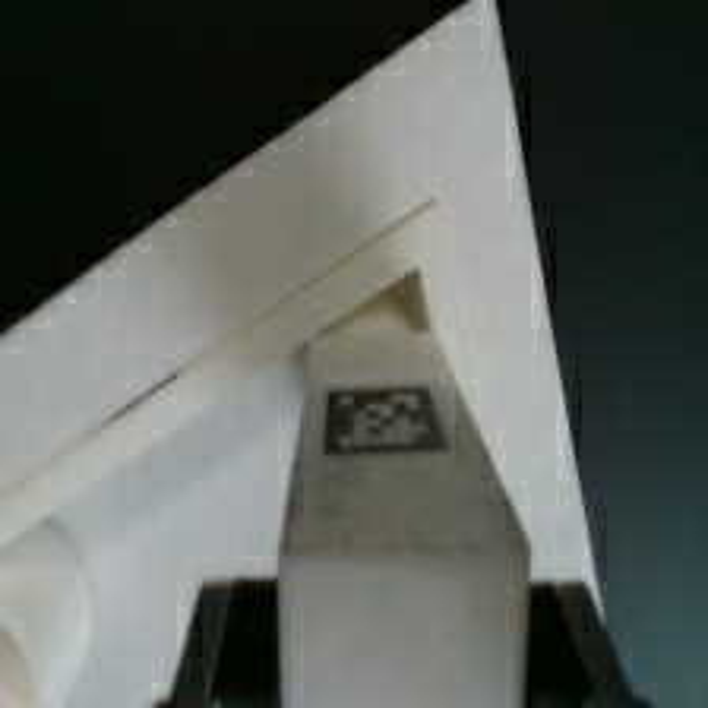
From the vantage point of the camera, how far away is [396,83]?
0.11 m

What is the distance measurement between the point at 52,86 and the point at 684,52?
0.577ft

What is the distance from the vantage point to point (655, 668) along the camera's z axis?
16.3 centimetres

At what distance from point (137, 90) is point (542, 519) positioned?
0.13 metres

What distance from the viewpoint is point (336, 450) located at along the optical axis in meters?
0.08

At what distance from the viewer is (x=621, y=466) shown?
15.4cm

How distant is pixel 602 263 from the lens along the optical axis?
0.14 meters

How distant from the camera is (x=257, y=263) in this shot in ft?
0.39

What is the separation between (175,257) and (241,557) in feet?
0.20

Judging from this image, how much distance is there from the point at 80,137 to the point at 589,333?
0.495ft

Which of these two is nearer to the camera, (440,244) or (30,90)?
(440,244)

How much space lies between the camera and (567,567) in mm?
129

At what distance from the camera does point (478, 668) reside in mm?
62

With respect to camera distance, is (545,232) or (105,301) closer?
(105,301)

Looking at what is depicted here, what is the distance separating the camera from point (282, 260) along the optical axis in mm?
120

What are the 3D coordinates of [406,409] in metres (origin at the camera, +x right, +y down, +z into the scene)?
(0.008, 0.006, 0.087)

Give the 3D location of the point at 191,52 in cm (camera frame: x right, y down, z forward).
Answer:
(-4.7, -4.6, 13.9)

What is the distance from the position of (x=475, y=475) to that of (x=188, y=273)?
0.08 meters

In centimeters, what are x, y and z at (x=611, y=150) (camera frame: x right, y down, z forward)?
(7.1, -3.1, 14.1)

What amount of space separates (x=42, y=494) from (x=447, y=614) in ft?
0.37

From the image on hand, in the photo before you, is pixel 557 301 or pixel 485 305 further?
pixel 557 301
